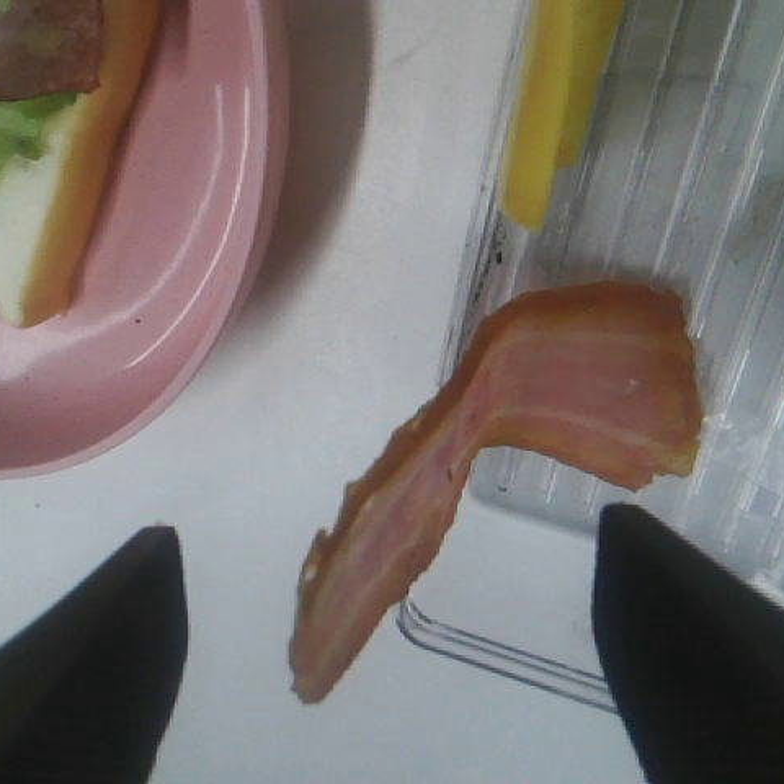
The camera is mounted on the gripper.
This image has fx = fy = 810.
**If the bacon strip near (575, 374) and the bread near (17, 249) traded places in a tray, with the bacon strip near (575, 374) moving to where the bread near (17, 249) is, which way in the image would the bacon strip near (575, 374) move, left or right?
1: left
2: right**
1

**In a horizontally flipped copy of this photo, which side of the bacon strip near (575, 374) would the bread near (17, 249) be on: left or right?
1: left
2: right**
2

